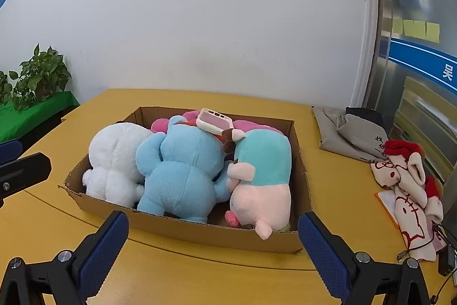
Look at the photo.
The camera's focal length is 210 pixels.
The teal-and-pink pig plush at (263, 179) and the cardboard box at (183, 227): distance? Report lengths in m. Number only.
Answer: 0.138
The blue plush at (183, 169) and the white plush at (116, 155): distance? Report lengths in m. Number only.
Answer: 0.129
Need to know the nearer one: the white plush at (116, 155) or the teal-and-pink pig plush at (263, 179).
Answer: teal-and-pink pig plush
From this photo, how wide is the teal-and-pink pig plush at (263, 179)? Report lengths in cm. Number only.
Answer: 8.9
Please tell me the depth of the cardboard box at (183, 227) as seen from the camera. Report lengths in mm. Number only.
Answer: 290
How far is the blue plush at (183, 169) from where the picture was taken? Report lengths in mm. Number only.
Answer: 328
